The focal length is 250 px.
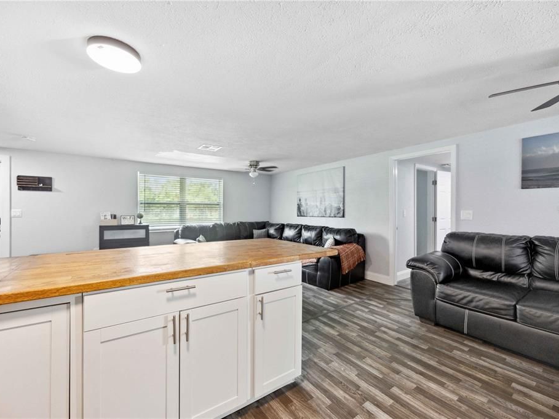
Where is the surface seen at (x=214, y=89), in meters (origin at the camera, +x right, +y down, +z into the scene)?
(-0.54, -1.01, 2.07)

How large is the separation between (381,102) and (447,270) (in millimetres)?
2021

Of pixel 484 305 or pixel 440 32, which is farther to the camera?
pixel 484 305

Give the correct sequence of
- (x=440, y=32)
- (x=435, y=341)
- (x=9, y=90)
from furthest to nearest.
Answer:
(x=435, y=341)
(x=9, y=90)
(x=440, y=32)

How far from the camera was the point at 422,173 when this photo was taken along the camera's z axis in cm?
534

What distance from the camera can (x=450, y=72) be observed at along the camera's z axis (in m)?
1.82

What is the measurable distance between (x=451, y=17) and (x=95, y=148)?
4863 mm

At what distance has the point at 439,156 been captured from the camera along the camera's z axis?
178 inches

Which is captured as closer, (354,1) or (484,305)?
(354,1)

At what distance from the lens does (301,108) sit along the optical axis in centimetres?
248

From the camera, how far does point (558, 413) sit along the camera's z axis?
1608mm

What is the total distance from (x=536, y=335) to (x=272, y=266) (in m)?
2.36

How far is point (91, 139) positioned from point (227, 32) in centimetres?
324

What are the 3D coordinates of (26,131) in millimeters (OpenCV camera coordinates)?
(-3265, -1014, 3167)

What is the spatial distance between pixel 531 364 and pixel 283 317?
87.2 inches

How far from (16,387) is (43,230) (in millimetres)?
4599

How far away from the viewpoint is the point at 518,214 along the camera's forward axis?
299 centimetres

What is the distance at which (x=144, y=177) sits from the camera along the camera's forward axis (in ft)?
17.6

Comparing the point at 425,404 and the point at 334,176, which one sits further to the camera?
the point at 334,176

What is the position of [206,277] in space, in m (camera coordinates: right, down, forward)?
(-0.43, 0.39, 1.44)

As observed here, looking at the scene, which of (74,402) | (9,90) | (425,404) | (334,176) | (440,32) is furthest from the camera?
(334,176)

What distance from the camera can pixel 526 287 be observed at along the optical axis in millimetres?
2587

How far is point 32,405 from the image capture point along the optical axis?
105 cm
